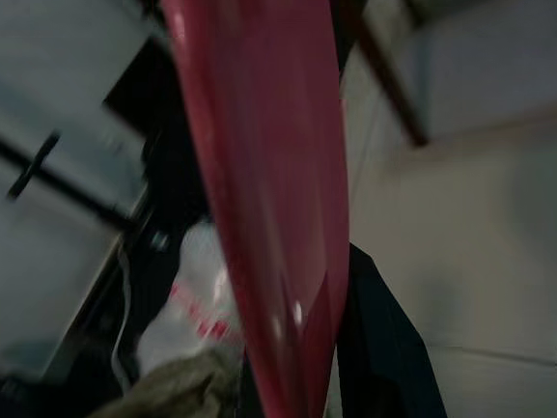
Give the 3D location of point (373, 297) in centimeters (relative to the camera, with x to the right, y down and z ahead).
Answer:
(2.0, 1.8, 8.1)

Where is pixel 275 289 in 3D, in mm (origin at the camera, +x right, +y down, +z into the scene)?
(-1, 17, 82)

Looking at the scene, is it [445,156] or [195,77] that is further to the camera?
[445,156]

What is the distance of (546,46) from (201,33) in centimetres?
117.5

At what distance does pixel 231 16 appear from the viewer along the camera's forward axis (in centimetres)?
7.2

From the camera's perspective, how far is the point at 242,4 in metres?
0.076

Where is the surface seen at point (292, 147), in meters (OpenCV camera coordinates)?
(0.003, -0.014, 0.089)

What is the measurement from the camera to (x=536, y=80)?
0.922 meters

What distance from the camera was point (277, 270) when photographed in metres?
0.082

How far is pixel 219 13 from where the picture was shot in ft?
0.230

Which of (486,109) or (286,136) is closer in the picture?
(286,136)

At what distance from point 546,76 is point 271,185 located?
1.084 m

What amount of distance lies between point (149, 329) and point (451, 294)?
723 mm

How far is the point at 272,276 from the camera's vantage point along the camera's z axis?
81 mm

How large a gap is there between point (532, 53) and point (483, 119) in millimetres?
218

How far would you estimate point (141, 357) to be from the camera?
0.955 meters

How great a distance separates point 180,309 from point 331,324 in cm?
96.6

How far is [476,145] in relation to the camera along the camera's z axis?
3.018 ft

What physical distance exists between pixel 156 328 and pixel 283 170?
3.302 ft

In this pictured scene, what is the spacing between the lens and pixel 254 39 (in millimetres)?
78

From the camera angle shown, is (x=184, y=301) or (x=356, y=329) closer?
(x=356, y=329)
